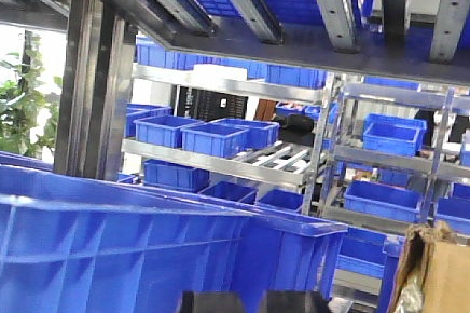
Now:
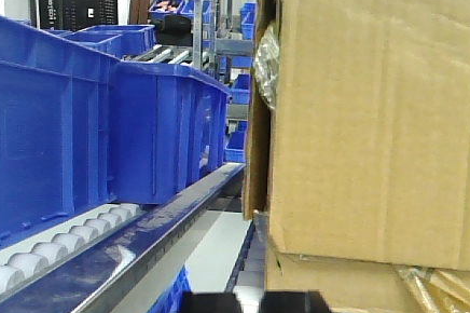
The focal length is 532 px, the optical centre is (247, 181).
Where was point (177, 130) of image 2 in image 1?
[294, 283]
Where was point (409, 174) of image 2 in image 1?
out of view
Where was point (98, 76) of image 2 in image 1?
[232, 234]
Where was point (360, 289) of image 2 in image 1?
out of view
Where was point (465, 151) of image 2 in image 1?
out of view
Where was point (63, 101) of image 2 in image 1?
[198, 264]
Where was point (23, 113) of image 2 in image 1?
[163, 284]
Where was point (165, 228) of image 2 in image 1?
out of view
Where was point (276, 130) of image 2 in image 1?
out of view
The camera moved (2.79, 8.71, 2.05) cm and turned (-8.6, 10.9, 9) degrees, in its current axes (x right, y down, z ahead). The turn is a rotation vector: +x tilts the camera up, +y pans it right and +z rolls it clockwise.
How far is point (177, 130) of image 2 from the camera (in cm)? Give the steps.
Match in image 1: (294, 283)
Lens distortion: small
Corrected for the turn = (294, 283) rotated by (8.6, -10.9, -9) degrees = (202, 201)
Parallax in y = 201 - 130 = 71 px
Pixels from centre = 201 - 181 = 20 px
Depth = (focal length × move down - pixels from centre × move ahead) / parallax = (532 × 8.71 - 20 × 2.05) / 71 = (4633.72 - 41) / 71 = 4592.72 / 71 = 64.7 cm
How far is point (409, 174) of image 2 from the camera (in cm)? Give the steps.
Match in image 1: out of view, so can't triangulate
Estimated depth ≈ 29.3 cm
